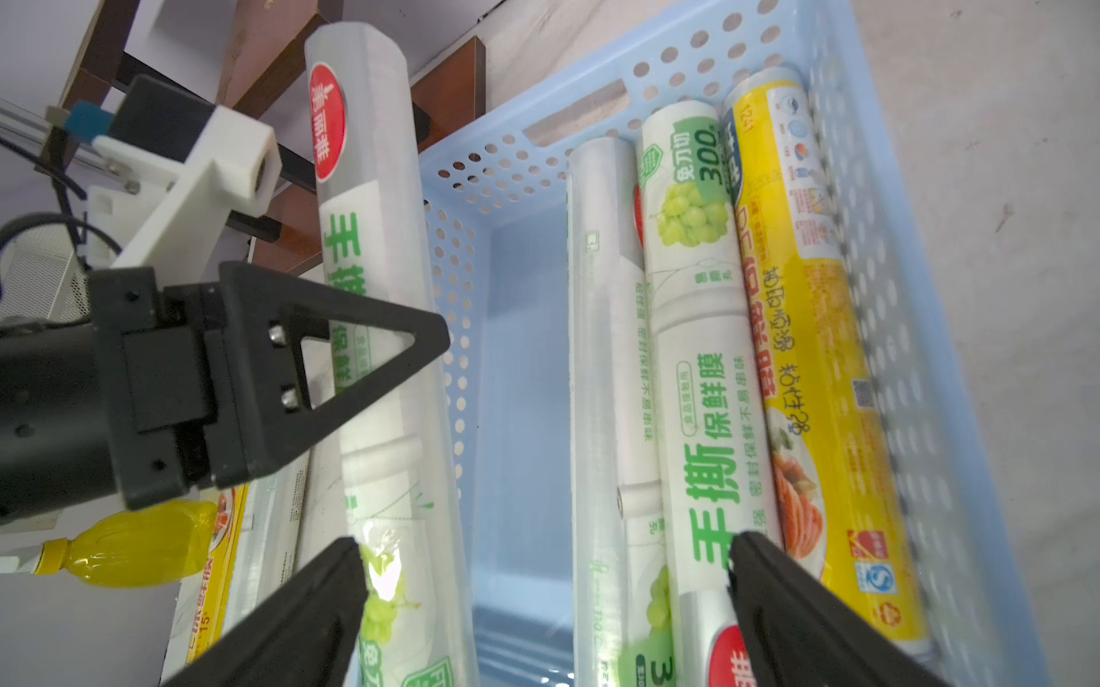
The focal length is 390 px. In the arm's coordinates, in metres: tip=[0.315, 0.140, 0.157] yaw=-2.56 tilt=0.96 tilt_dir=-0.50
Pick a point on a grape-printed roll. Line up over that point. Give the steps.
Grape-printed roll: at (696, 356)
Spot straight below the gripper: (666, 524)
Error right in the image ≈ 0.023 m
Error up in the image ≈ 0.068 m
Image right, in the arm's axes = (cos(yaw), sin(yaw)) = (cos(-2.56), sin(-2.56)) = (-0.836, -0.549)
Image up, in the arm's axes = (-sin(yaw), cos(yaw)) = (0.549, -0.836)
Move = error right * image right + error up * image up = 0.023 * (-0.836, -0.549) + 0.068 * (0.549, -0.836) = (0.018, -0.069) m
Goal = tip + move = (0.315, 0.140) + (0.018, -0.069) = (0.333, 0.071) m
Distance to move = sqrt(0.018^2 + (-0.069)^2) = 0.071 m
Lined up before moving (within 0.02 m)? 0.071 >= 0.02, so no
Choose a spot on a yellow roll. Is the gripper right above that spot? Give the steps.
Yellow roll: at (821, 369)
Spot straight below the gripper: (666, 524)
Error right in the image ≈ 0.068 m
Error up in the image ≈ 0.057 m
Image right, in the arm's axes = (cos(yaw), sin(yaw)) = (cos(-2.56), sin(-2.56)) = (-0.836, -0.549)
Image up, in the arm's axes = (-sin(yaw), cos(yaw)) = (0.549, -0.836)
Move = error right * image right + error up * image up = 0.068 * (-0.836, -0.549) + 0.057 * (0.549, -0.836) = (-0.026, -0.085) m
Goal = tip + move = (0.315, 0.140) + (-0.026, -0.085) = (0.289, 0.055) m
Distance to move = sqrt((-0.026)^2 + (-0.085)^2) = 0.089 m
Lined up (within 0.02 m)? 0.089 >= 0.02, so no
